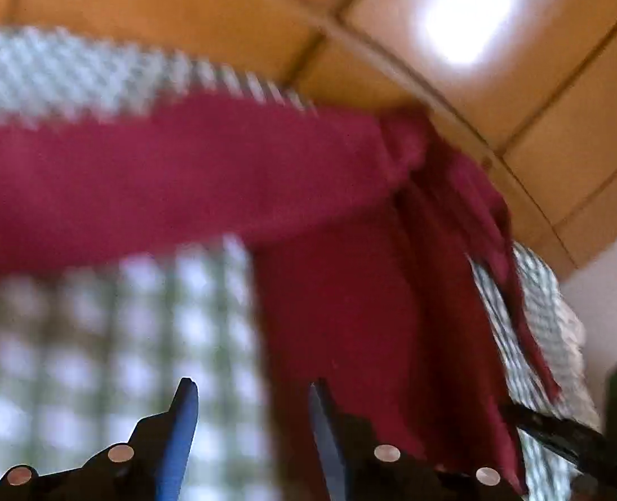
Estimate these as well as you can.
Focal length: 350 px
From where this photo was taken, how far away is pixel (525, 137)? I need it in metres. About 0.567m
Tell me if pixel (175, 25) is farther away than pixel (471, 47). No
Give the 3D distance separating pixel (376, 487) and pixel (301, 22). I need it in metres. About 0.467m
I'd like the distance from the camera to pixel (434, 42). I need it in metres. About 0.417m
What is the range offset of pixel (301, 22) behind pixel (32, 304)? I need it in metres. About 0.285m
Checking: how far is pixel (376, 487) from my camera right now? I need it in metres. About 0.063m
